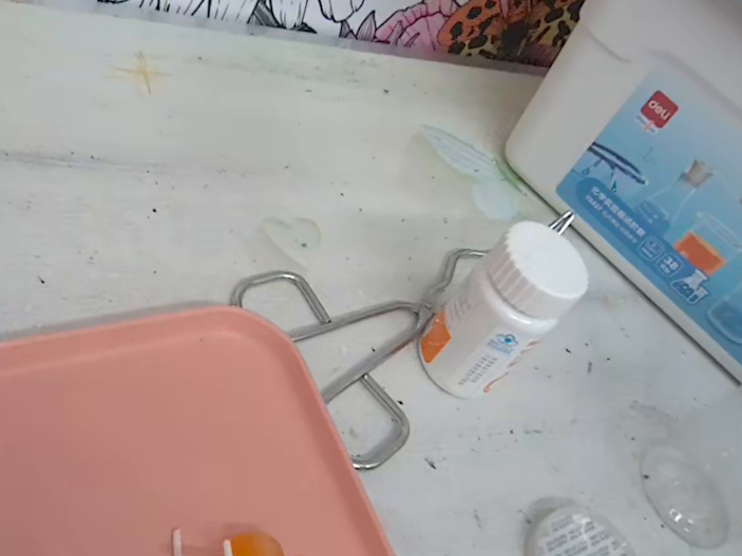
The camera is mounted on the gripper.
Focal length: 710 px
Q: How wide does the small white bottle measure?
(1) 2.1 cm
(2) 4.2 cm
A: 2
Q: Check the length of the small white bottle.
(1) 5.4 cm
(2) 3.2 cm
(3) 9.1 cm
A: 3
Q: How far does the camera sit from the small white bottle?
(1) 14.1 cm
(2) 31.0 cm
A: 2
